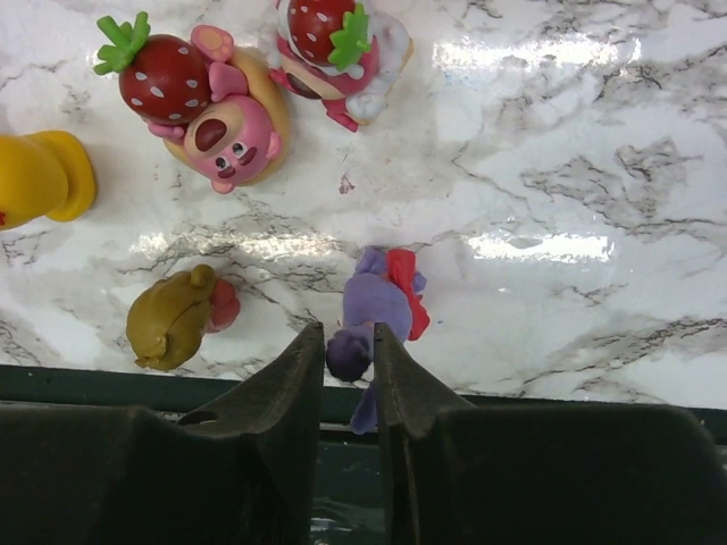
Please estimate how far the yellow toy at <47, 170> lies ahead of the gripper tips along its pointing axis. [centimetres] Roughly is fine. Don't use digits. -> seven centimetres
Are the gripper fingertips closer than 22 centimetres to the strawberry toy at <160, 68>? True or false? -> true
In which direction and by how much should the end effector translate sideways to align with the yellow toy at <47, 170> (centimetres)? Roughly is fine. Don't use digits. -> thirteen centimetres left
